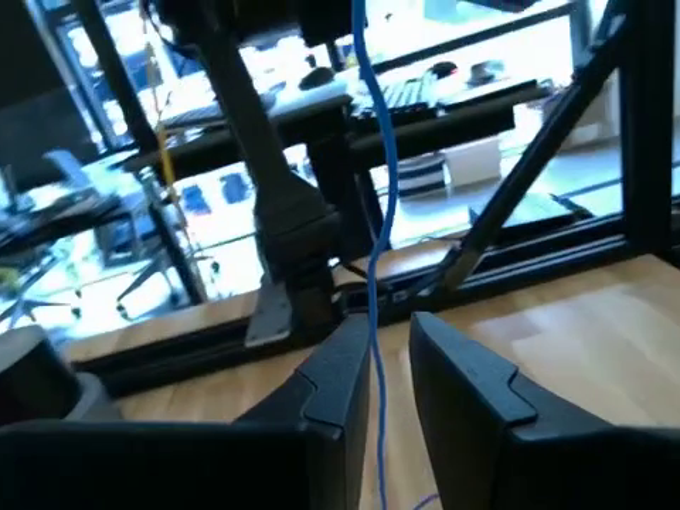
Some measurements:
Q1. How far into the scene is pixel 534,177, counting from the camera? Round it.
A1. Approx. 44 cm

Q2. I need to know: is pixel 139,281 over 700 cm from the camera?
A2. No

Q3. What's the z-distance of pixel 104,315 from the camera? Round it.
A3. Approx. 293 cm

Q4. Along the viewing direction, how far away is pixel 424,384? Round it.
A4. Approx. 9 cm

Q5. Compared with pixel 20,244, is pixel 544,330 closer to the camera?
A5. Yes

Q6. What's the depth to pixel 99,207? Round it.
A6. Approx. 176 cm

